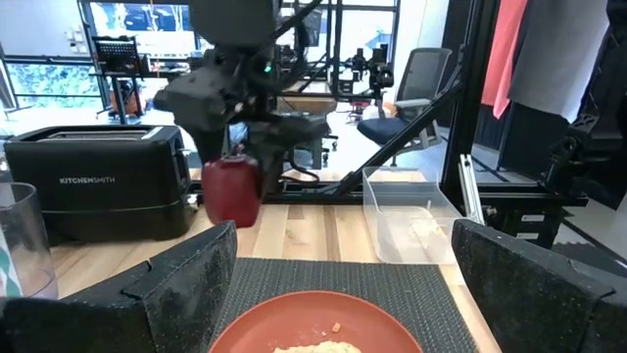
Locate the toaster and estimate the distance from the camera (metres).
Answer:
[98, 181], 0.450 metres

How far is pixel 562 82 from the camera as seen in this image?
95.58 inches

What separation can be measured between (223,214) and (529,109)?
129.33 inches

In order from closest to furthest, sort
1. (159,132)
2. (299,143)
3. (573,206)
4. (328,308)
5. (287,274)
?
1. (299,143)
2. (328,308)
3. (287,274)
4. (159,132)
5. (573,206)

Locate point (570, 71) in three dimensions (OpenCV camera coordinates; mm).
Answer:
(1909, -817, 2361)

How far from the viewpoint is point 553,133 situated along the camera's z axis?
8.616ft

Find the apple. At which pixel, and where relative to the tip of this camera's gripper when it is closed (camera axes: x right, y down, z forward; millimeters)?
[232, 191], offset (-97, -7, 219)

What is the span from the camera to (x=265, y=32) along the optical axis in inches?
9.10

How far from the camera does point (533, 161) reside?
2.857m

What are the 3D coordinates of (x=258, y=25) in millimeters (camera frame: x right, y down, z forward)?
(-42, -111, 228)

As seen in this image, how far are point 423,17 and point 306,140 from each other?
4.244m

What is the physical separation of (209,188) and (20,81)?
5409 millimetres

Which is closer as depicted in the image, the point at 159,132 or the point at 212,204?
the point at 212,204

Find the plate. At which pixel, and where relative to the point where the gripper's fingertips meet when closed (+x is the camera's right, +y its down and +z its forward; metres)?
[323, 328], offset (-0.003, 0.139, 0.226)

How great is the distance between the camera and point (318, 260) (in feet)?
1.527

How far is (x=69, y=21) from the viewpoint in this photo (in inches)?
154.12

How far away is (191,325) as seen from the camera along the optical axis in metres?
0.077

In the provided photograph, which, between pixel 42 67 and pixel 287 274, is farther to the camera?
pixel 42 67

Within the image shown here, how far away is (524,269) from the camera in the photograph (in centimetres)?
7.4

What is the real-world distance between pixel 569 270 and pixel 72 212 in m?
0.571
